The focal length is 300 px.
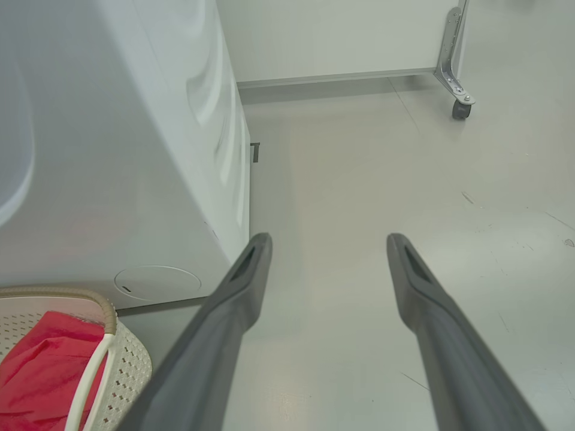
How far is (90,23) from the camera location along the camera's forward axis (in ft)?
0.668

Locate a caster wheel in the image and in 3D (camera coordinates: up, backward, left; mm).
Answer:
(461, 109), at (289, -765, -468)

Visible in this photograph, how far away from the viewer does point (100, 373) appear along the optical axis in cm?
30.7

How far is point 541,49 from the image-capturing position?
108.6 cm

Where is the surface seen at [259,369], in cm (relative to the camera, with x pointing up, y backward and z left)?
(-22.2, -41.1, 4.2)

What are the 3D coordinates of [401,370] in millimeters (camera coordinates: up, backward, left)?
(-217, -381, -158)

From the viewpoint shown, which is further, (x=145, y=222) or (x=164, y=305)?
(x=164, y=305)

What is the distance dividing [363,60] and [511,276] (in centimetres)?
68.3

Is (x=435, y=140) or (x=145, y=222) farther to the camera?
(x=435, y=140)

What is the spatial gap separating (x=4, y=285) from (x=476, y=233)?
2.407 ft

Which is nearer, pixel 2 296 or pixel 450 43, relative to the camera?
pixel 2 296

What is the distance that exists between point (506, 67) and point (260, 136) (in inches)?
36.28

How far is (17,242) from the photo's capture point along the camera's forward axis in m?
0.331

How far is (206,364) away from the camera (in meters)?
0.064

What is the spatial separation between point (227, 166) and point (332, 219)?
0.237 metres

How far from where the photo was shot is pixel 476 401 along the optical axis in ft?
0.168

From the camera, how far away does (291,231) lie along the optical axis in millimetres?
587

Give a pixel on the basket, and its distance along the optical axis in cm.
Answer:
(131, 359), 35.2 cm

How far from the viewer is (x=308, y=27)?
2.562ft
